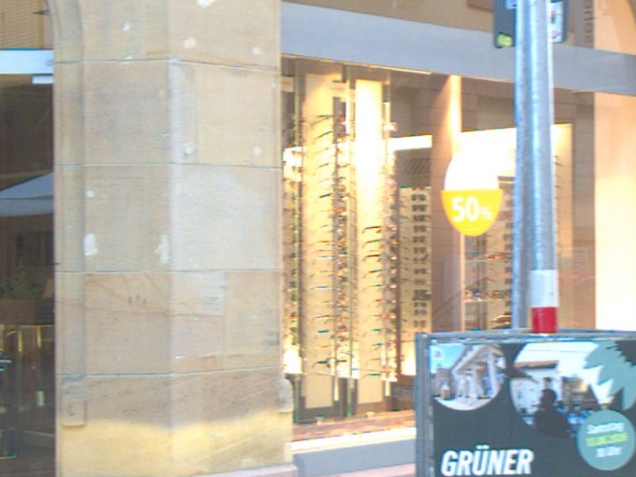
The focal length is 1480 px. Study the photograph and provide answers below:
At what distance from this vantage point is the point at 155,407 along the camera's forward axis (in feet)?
21.2

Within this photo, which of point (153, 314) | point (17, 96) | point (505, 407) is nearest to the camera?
point (505, 407)

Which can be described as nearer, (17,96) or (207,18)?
(207,18)

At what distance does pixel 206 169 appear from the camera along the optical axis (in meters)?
6.65

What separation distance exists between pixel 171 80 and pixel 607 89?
3.41 meters

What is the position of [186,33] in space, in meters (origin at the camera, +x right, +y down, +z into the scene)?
(-0.57, -0.86, 6.55)

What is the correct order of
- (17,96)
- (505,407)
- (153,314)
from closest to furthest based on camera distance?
(505,407) → (153,314) → (17,96)

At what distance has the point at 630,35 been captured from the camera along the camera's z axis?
9383 millimetres

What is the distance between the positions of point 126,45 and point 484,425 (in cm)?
305

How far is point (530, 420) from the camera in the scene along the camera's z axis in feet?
13.2

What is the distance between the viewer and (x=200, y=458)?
21.5 feet

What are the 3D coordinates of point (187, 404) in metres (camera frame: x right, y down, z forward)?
(-0.57, 0.69, 6.54)

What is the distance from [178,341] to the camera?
6.51 m

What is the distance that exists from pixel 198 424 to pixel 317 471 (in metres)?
0.94

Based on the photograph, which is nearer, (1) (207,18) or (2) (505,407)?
(2) (505,407)

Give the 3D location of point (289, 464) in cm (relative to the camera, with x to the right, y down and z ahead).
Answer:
(-13, 100, 691)

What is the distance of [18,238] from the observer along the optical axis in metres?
21.7

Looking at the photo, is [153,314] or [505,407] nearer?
[505,407]

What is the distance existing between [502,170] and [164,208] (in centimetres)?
301

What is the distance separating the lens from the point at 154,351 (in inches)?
255

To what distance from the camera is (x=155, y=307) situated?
21.3 feet

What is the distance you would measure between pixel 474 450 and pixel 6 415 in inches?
369

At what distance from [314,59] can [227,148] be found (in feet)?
2.88
